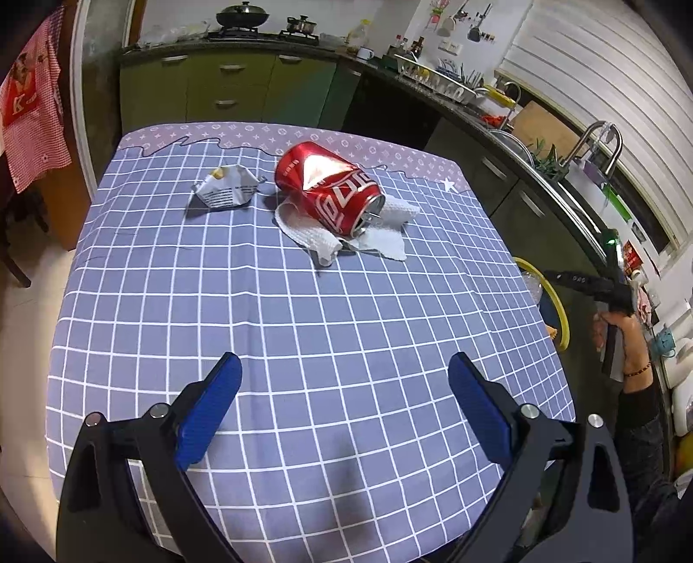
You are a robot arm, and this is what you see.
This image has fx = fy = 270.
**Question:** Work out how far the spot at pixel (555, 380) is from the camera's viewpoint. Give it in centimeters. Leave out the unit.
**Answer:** 26.7

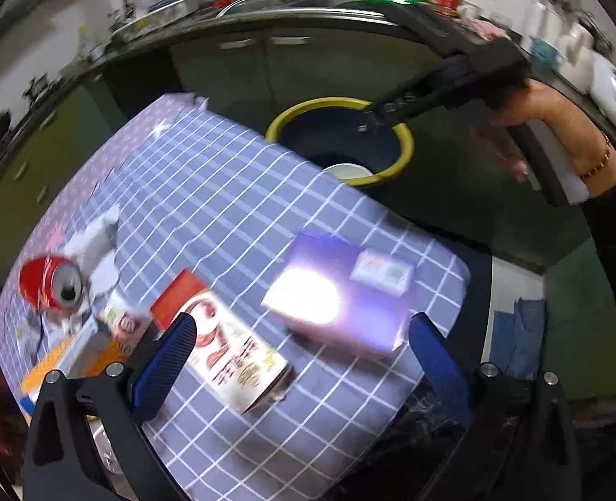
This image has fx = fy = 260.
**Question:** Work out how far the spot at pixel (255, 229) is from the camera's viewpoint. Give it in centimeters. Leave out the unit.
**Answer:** 24.8

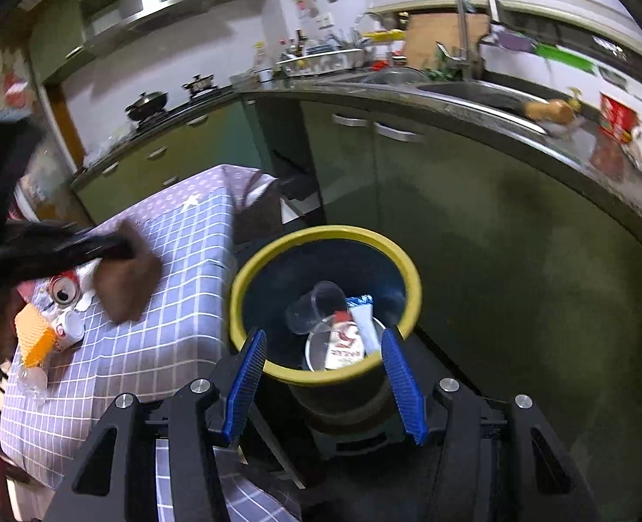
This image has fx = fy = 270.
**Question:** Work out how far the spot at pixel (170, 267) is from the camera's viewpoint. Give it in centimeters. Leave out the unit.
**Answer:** 33.3

